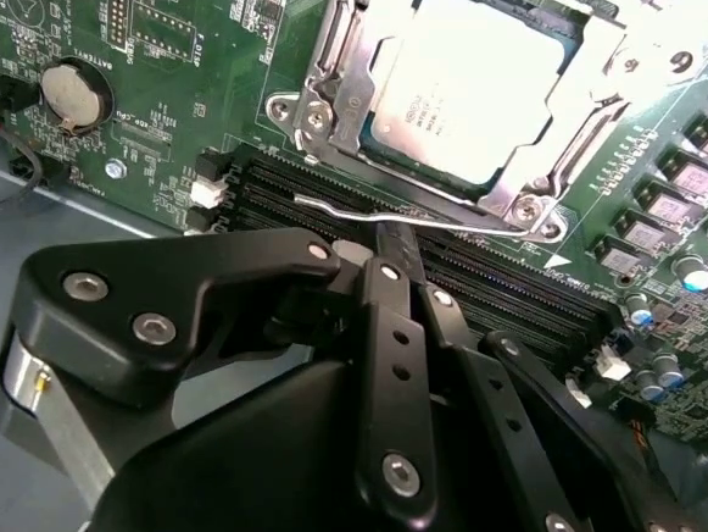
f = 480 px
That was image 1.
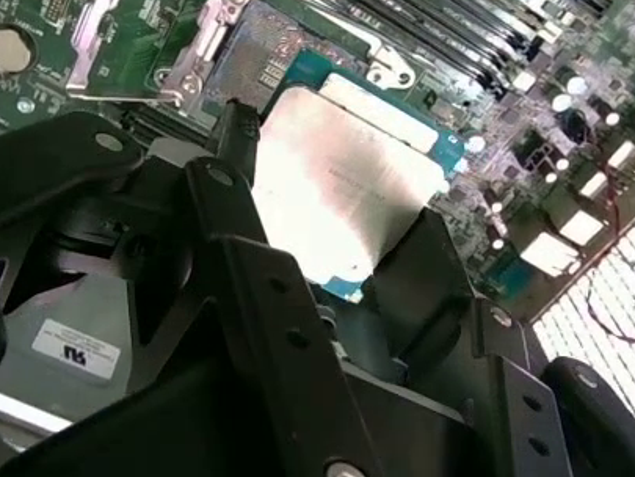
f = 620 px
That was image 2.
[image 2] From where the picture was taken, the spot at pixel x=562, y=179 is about 31 cm away.
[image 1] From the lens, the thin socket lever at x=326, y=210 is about 17 cm away.
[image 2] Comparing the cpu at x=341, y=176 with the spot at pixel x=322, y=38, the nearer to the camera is the cpu at x=341, y=176.
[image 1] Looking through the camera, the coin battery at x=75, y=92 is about 16 cm away.
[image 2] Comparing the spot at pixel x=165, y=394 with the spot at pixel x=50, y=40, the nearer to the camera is the spot at pixel x=165, y=394.
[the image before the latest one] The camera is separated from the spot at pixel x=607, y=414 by 20 cm.
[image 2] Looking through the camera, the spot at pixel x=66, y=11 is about 27 cm away.
